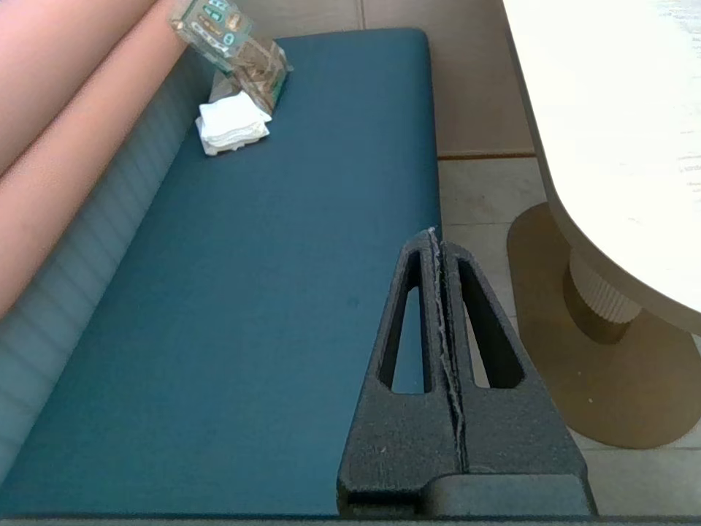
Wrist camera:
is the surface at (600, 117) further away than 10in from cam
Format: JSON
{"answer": true}

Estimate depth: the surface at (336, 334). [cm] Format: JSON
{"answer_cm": 63.5}

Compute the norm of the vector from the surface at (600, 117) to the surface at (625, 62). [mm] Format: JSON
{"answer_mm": 112}

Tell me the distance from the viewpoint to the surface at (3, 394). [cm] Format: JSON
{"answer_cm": 56.6}

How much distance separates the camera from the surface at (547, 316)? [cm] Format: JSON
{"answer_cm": 113.1}

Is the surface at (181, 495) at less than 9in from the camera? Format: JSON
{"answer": false}

